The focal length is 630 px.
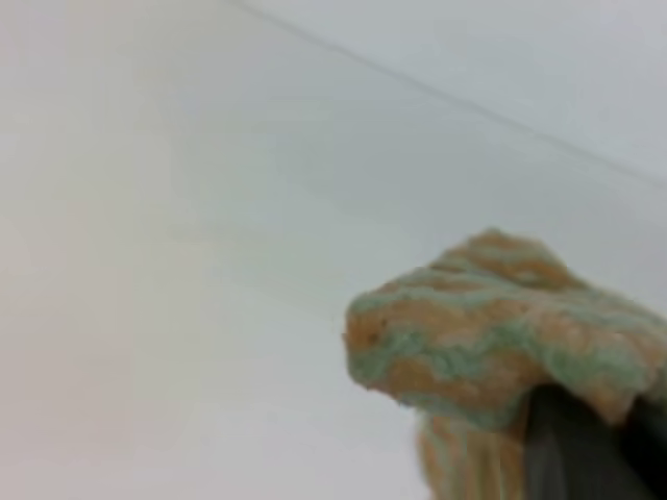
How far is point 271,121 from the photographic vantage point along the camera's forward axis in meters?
0.486

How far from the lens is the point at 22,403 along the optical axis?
36.3 centimetres

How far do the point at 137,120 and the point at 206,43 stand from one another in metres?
0.092

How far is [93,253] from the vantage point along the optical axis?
1.362 ft

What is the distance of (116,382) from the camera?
37.6cm

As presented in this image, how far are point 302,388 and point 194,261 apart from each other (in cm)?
11.0

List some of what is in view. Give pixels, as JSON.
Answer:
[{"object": "mottled rag", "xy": [490, 324]}]

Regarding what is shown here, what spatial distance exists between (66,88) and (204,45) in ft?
0.363

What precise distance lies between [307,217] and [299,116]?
0.091 meters

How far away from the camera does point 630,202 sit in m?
0.475

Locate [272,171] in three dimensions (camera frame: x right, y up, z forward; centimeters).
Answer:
(-3.6, 7.1, 46.5)

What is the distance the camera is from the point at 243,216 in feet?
1.457

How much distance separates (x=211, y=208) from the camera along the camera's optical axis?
1.451ft

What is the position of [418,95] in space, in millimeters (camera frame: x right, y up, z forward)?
(76, 137, 502)

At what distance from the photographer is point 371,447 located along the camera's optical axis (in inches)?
15.08
